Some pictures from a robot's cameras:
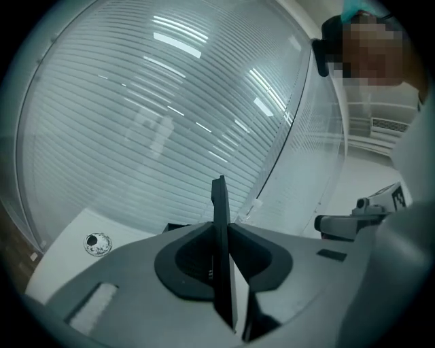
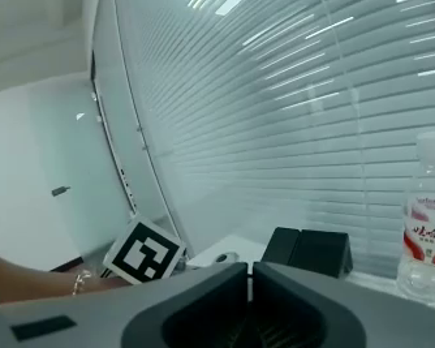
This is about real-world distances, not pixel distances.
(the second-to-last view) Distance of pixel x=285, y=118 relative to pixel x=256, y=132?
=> 182 millimeters.
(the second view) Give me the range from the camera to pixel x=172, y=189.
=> 903 millimeters.
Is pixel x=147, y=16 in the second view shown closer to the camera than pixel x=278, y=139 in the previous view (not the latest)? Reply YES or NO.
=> NO.
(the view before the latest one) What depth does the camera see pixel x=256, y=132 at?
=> 349 millimeters.
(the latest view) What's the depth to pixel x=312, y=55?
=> 243 millimeters.
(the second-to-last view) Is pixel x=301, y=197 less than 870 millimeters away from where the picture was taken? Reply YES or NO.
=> YES.
